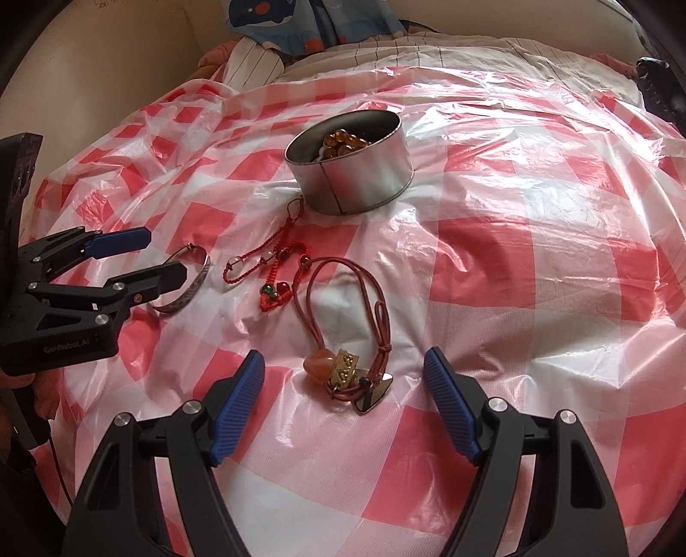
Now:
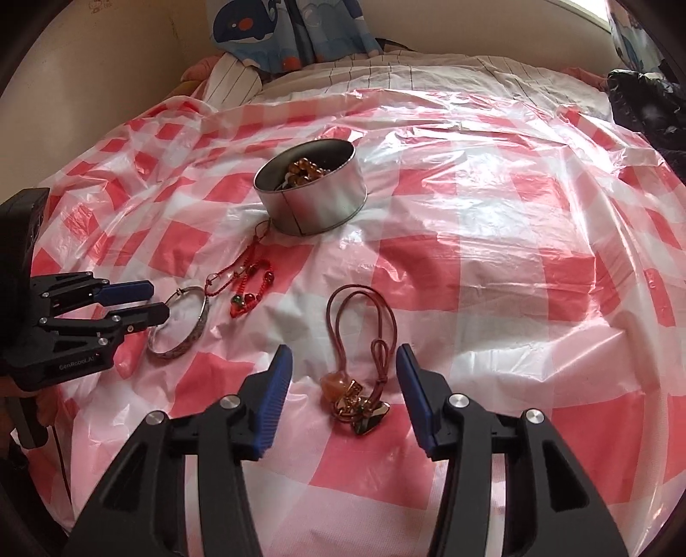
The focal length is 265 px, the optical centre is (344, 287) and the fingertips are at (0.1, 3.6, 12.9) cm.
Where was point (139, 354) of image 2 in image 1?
[152, 351]
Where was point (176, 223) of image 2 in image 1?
[196, 205]
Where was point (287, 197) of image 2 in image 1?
[326, 169]
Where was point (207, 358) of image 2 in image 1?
[230, 359]
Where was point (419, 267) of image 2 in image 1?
[488, 254]
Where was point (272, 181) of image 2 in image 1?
[304, 156]
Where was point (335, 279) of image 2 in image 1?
[391, 268]
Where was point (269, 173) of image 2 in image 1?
[300, 148]
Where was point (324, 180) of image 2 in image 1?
[368, 151]
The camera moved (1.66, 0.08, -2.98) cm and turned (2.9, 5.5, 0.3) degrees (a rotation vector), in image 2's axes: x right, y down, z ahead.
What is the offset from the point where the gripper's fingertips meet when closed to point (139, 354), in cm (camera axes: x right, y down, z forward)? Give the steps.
Match in image 1: (152, 351)
Lens distortion: too large to triangulate
Depth ≈ 16.5 cm
Right of the camera ≈ -17.0 cm
Down from the camera ≈ 5.5 cm
Offset = (right, down, depth) − fingertips = (-17.0, 5.5, 16.5) − (0.1, 3.6, 12.9) = (-17.1, 1.9, 3.6) cm
Is that point where the fingertips would close? no
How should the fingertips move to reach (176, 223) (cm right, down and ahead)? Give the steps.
Match in image 1: (196, 205)
Lens distortion: too large to triangulate
Depth ≈ 23.1 cm
Right of the camera ≈ -17.7 cm
Down from the camera ≈ -6.7 cm
Offset = (right, down, depth) − fingertips = (-17.7, -6.7, 23.1) − (0.1, 3.6, 12.9) = (-17.8, -10.3, 10.2) cm
Is that point where the fingertips would close? no
